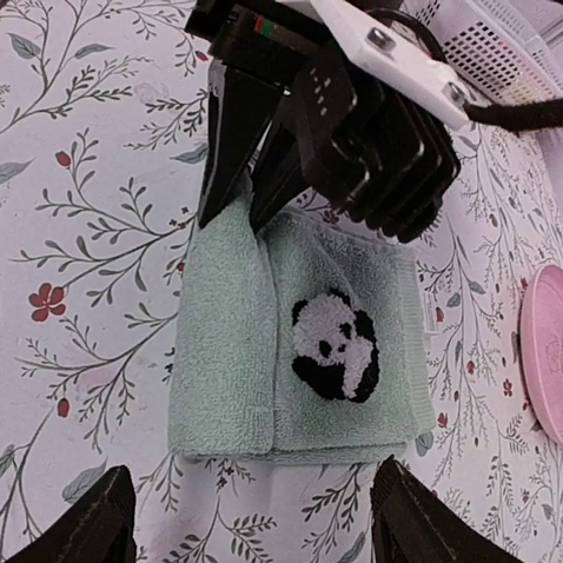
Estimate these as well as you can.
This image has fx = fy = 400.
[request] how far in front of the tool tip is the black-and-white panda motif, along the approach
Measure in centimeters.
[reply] 10.5 centimetres
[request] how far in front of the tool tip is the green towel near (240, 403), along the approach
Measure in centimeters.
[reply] 5.3 centimetres
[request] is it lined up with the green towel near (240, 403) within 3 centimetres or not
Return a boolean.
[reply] True
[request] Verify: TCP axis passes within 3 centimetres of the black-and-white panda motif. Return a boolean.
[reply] False
